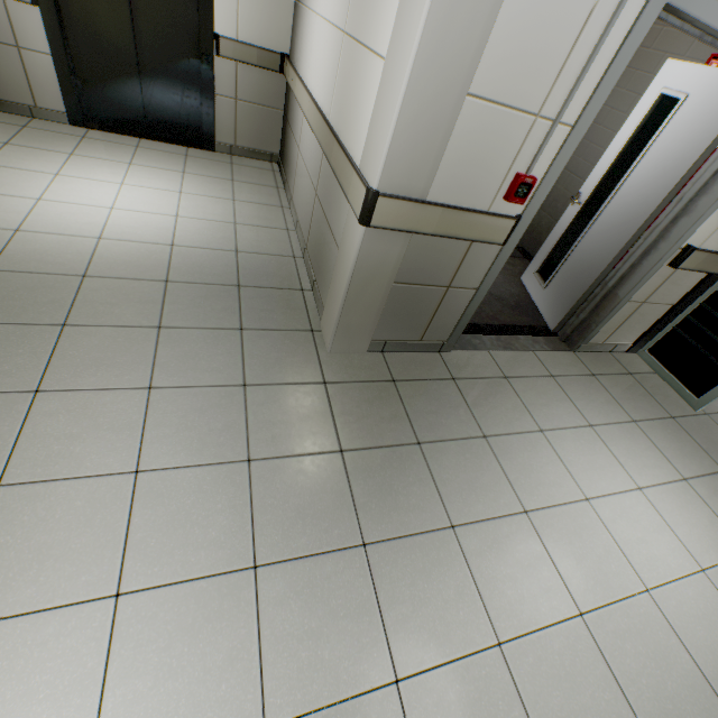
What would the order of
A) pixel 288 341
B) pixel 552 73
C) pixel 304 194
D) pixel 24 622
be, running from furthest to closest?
pixel 304 194
pixel 288 341
pixel 552 73
pixel 24 622

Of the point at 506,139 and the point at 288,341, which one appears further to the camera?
the point at 288,341

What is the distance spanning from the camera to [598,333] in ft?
10.9

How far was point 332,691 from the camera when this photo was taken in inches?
52.2

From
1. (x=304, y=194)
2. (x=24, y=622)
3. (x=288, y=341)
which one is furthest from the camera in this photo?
(x=304, y=194)

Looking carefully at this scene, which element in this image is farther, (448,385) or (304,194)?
(304,194)

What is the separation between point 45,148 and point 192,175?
131 centimetres

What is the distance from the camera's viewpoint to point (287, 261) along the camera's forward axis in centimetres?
322

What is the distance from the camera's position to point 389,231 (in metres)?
1.96

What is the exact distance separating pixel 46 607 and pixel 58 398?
3.15ft

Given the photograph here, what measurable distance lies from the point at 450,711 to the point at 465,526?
0.74m

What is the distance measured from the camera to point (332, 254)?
2.51m

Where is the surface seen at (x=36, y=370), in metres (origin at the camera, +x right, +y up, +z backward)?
(-1.70, -0.06, -1.89)

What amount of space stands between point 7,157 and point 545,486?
512cm

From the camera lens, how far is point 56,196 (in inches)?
118

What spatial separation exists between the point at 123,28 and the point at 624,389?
5992 mm

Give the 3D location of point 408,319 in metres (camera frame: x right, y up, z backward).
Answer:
(0.35, 0.28, -2.54)

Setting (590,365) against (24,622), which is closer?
(24,622)

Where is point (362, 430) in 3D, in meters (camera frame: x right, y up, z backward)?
(0.02, -0.43, -2.17)

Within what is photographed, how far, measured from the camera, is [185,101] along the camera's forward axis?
4184mm

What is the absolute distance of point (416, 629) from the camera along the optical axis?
153cm

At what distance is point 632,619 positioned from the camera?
180 centimetres

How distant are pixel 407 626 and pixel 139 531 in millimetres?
1207
